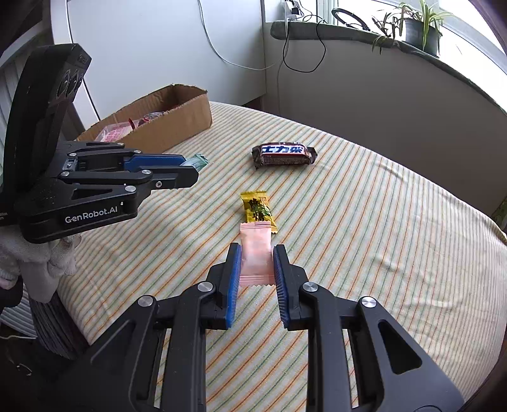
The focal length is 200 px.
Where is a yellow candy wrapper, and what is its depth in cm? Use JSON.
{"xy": [258, 211], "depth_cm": 18.5}
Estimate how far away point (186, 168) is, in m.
0.146
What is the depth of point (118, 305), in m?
0.130
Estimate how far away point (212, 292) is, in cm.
7.4
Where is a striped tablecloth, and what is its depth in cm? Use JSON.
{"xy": [364, 222], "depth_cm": 17.5}
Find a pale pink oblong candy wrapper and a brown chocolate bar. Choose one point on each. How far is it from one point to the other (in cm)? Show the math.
Pale pink oblong candy wrapper: pixel (256, 254), depth ~ 12.1 cm
Brown chocolate bar: pixel (284, 154), depth ~ 22.1 cm
Offset across the image ~ 9.3 cm
Depth offset = 22.1 - 12.1 = 10.0 cm
Total distance = sqrt(offset across the image**2 + depth offset**2) = sqrt(9.3**2 + 10.0**2) = 13.7 cm
